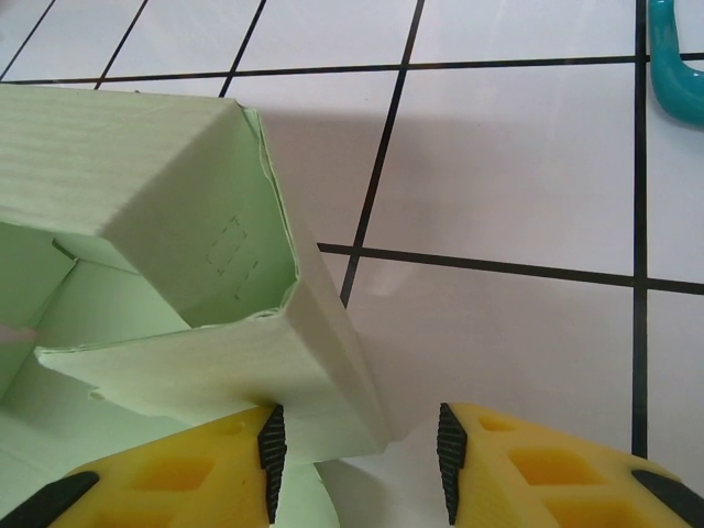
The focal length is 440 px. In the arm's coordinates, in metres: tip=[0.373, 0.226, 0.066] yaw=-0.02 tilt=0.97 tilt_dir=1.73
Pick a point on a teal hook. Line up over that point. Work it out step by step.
Teal hook: at (678, 83)
Going straight down, the gripper lands at: (405, 451)
Error right in the image ≈ 0.113 m
Error up in the image ≈ 0.120 m
Image right, in the arm's axes = (cos(yaw), sin(yaw)) = (cos(-0.02), sin(-0.02)) = (1.000, -0.020)
Image up, in the arm's axes = (-sin(yaw), cos(yaw)) = (0.020, 1.000)
Move = error right × image right + error up × image up = 0.113 × (1.000, -0.020) + 0.120 × (0.020, 1.000) = (0.115, 0.118) m
Target = tip + move = (0.373, 0.226) + (0.115, 0.118) = (0.488, 0.344) m
Distance to move = √(0.115² + 0.118²) = 0.165 m
Lined up before moving (within 0.02 m)? 0.165 ≥ 0.02, so no
